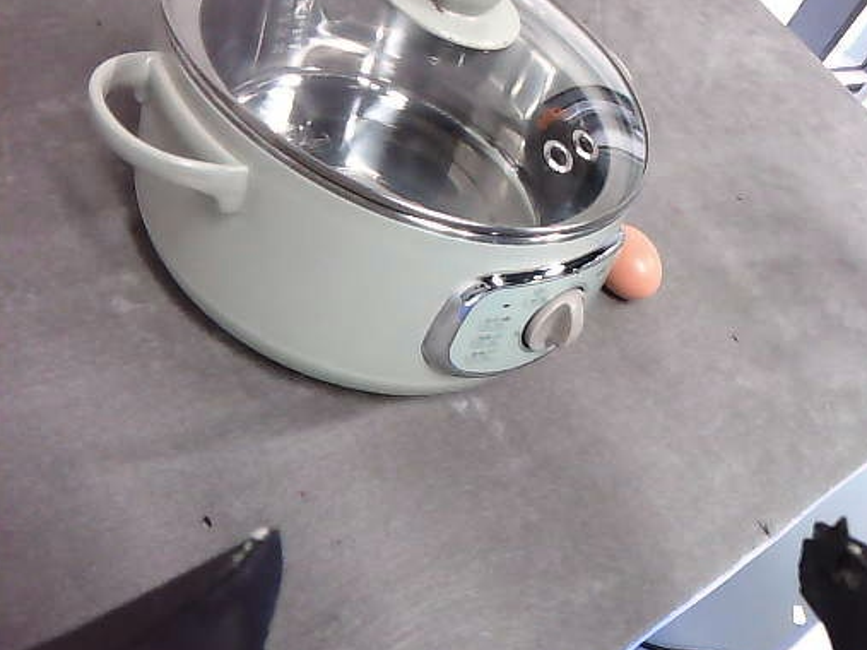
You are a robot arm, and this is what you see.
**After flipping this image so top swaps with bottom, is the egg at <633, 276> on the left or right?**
Right.

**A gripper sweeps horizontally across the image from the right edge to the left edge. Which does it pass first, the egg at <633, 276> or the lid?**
The egg.

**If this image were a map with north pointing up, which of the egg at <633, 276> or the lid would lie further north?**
The lid.

